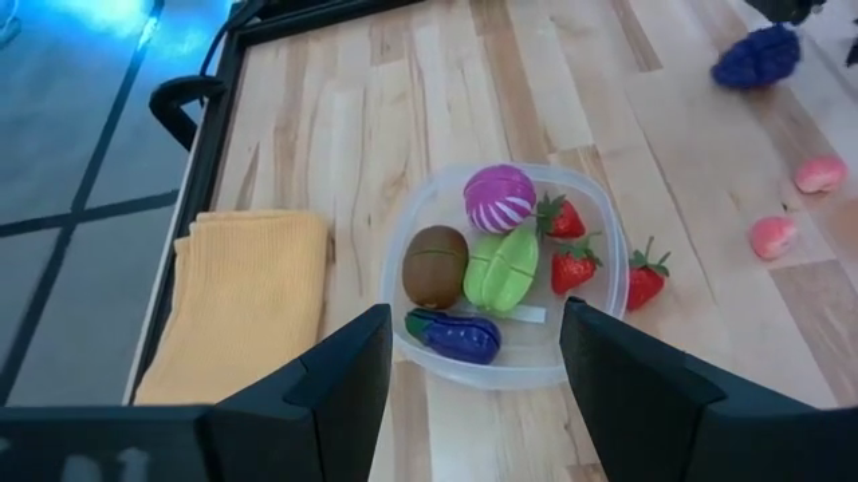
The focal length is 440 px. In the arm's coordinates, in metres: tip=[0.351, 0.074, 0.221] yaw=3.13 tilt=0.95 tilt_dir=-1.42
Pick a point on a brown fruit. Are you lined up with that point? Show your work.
Brown fruit: at (436, 253)
Where the gripper would land if lowered straight down: (523, 452)
Error right in the image ~ -0.046 m
Error up in the image ~ 0.126 m
Image right, in the arm's axes = (cos(yaw), sin(yaw)) = (cos(3.13), sin(3.13)) = (-1.000, 0.012)
Image up, in the arm's axes = (-sin(yaw), cos(yaw)) = (-0.012, -1.000)
Move = error right * image right + error up * image up = -0.046 * (-1.000, 0.012) + 0.126 * (-0.012, -1.000) = (0.044, -0.127) m
New position = tip + move = (0.351, 0.074) + (0.044, -0.127) = (0.395, -0.053) m
Length of the move = sqrt(0.044**2 + (-0.127)**2) = 0.134 m
Lined up (within 0.02 m)? 0.134 >= 0.02, so no
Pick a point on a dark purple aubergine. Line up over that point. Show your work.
Dark purple aubergine: at (463, 336)
Where the gripper would land if lowered straight down: (523, 452)
Error right in the image ~ -0.032 m
Error up in the image ~ 0.069 m
Image right, in the arm's axes = (cos(yaw), sin(yaw)) = (cos(3.13), sin(3.13)) = (-1.000, 0.012)
Image up, in the arm's axes = (-sin(yaw), cos(yaw)) = (-0.012, -1.000)
Move = error right * image right + error up * image up = -0.032 * (-1.000, 0.012) + 0.069 * (-0.012, -1.000) = (0.031, -0.069) m
New position = tip + move = (0.351, 0.074) + (0.031, -0.069) = (0.382, 0.005) m
Length of the move = sqrt(0.031**2 + (-0.069)**2) = 0.076 m
Lined up already (within 0.02 m)? 0.076 >= 0.02, so no
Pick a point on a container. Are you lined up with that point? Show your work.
Container: at (534, 326)
Where the gripper would land if lowered straight down: (523, 452)
Error right in the image ~ 0.018 m
Error up in the image ~ 0.086 m
Image right, in the arm's axes = (cos(yaw), sin(yaw)) = (cos(3.13), sin(3.13)) = (-1.000, 0.012)
Image up, in the arm's axes = (-sin(yaw), cos(yaw)) = (-0.012, -1.000)
Move = error right * image right + error up * image up = 0.018 * (-1.000, 0.012) + 0.086 * (-0.012, -1.000) = (-0.019, -0.086) m
New position = tip + move = (0.351, 0.074) + (-0.019, -0.086) = (0.332, -0.012) m
Length of the move = sqrt((-0.019)**2 + (-0.086)**2) = 0.088 m
Lined up (within 0.02 m)? 0.088 >= 0.02, so no
